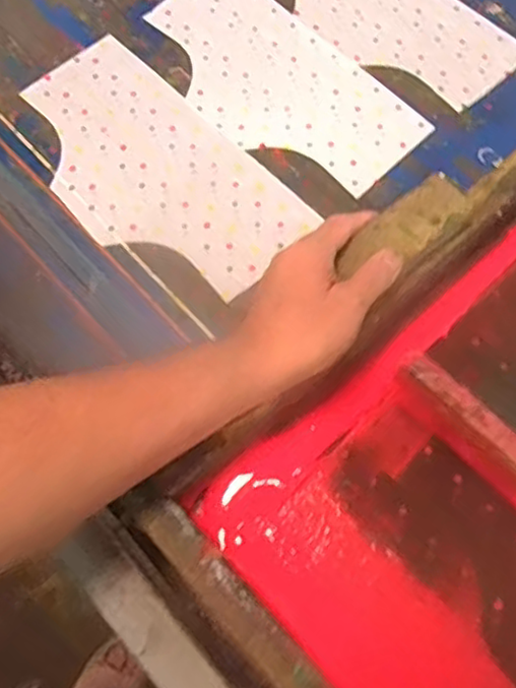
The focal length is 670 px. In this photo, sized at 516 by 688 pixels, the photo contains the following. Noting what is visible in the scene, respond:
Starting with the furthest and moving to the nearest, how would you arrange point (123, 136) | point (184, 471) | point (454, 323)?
point (123, 136), point (454, 323), point (184, 471)

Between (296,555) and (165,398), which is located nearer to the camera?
(165,398)

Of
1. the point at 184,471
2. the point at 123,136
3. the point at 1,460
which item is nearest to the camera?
the point at 1,460

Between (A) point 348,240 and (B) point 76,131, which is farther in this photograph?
(B) point 76,131

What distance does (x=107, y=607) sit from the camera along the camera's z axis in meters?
0.500

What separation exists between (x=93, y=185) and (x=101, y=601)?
347mm

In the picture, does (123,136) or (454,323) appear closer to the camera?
(454,323)

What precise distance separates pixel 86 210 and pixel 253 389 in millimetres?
269

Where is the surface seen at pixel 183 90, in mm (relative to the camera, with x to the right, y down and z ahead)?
(-75, -254, 653)

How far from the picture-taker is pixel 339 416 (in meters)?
0.528

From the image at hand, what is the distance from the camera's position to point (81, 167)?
62.3 centimetres

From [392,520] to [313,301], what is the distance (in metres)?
0.179

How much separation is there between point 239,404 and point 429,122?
36.7 cm

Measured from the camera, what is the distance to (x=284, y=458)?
518 millimetres

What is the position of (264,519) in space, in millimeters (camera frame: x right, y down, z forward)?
(6, 128, 513)

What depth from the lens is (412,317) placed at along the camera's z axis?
0.552 m

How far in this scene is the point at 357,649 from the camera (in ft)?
1.622

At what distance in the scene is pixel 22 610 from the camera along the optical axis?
142.0 centimetres

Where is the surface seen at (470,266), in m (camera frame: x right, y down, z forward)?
(0.185, -0.067, 0.572)

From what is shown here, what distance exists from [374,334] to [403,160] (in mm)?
190

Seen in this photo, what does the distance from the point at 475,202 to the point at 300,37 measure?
277mm

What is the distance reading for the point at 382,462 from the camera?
521 millimetres

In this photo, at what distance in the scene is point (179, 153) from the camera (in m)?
0.626
